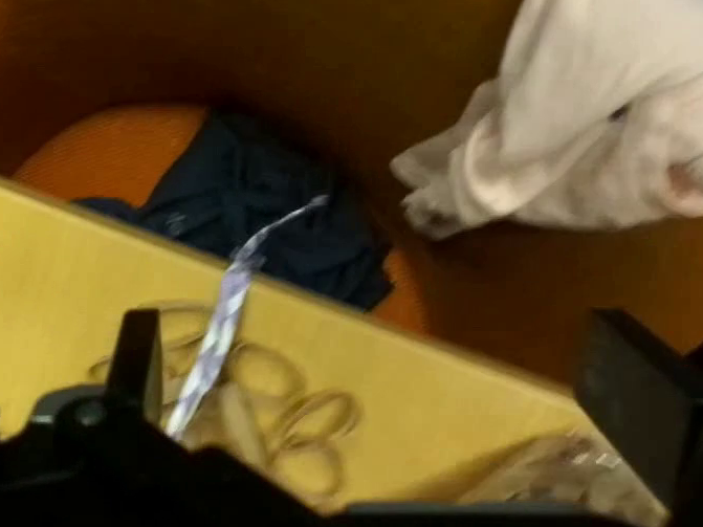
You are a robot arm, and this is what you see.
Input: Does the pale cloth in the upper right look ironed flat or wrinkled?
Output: Wrinkled
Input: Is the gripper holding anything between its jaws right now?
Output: No, the black jaws are wide open and don't appear to be gripping anything.
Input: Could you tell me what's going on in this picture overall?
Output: A black gripper is positioned over the edge of a yellow tabletop with tan loop-shaped items, a pale purple-and-white strip and something in clear plastic near it. Beyond the edge there is a rounded orange surface with dark blue fabric on it, and a pale cloth lies at the upper right. The picture is somewhat blurry.
Input: Depth reading at the pale pink garment at x=615, y=88? Answer in inches.
Output: 15.3
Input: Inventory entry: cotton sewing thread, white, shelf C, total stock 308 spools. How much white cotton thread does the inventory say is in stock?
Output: The inventory lists 308 spools of white cotton thread.
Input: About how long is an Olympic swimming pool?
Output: An Olympic swimming pool is 50 metres long.
